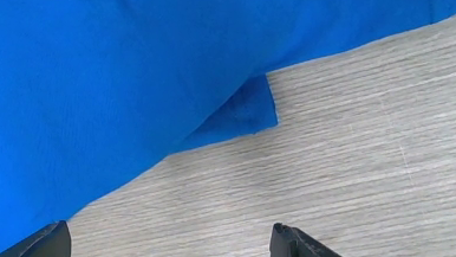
The royal blue t-shirt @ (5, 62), relative to the gripper: left side or right side?

Left.

Would a 3.3 inches advance of the TCP along its approach vector fall short of the royal blue t-shirt? Write 1 for yes and 0 for no.

1

